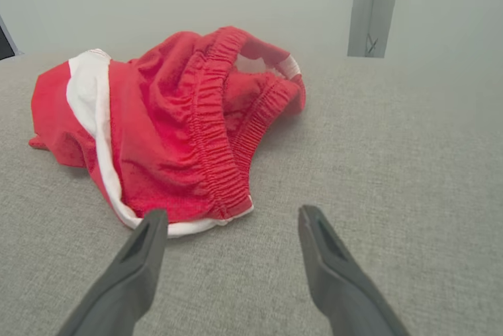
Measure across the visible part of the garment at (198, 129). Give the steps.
True size ~ 18.1 cm
Opposite edges: (56, 158), (301, 109)
Apparent size = sqrt((301 - 56)**2 + (158 - 109)**2) = 250 px
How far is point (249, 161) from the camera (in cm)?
21.1
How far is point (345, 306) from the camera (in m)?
0.072
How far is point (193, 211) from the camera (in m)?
0.171
